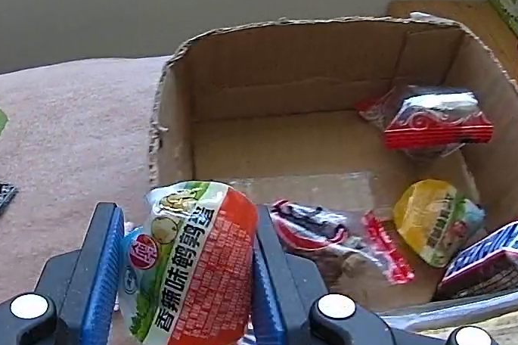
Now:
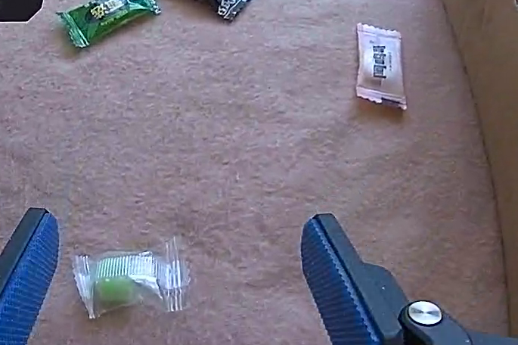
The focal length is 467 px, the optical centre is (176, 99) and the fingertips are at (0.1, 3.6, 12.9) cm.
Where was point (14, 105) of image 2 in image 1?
out of view
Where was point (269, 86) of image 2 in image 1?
[10, 292]
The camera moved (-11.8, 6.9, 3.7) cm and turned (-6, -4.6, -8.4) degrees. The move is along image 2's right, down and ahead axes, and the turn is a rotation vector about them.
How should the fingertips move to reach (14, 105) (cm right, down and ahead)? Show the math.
Same point in image 1: out of view, so can't triangulate
Estimated depth ≈ 19.7 cm
Right of the camera ≈ -7.1 cm
Down from the camera ≈ 0.2 cm
From the fingertips = (right, down, depth) - fingertips = (-7.1, 0.2, 19.7) - (0.1, 3.6, 12.9) = (-7.2, -3.4, 6.8) cm
Would closing now pinch that exact spot? no
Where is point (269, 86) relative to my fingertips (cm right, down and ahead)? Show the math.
Same point in image 1: (10, 292)
Lens distortion: too large to triangulate
Estimated depth ≈ 19.2 cm
Right of the camera = (x - centre x) × depth / focal length = (269 - 176) × 19.2 / 467 = 3.8 cm
Down from the camera = (y - centre y) × depth / focal length = (86 - 99) × 19.2 / 467 = -0.5 cm
From the fingertips = (right, down, depth) - fingertips = (3.8, -0.5, 19.2) - (0.1, 3.6, 12.9) = (3.7, -4.1, 6.3) cm
Would closing now pinch that exact spot? no
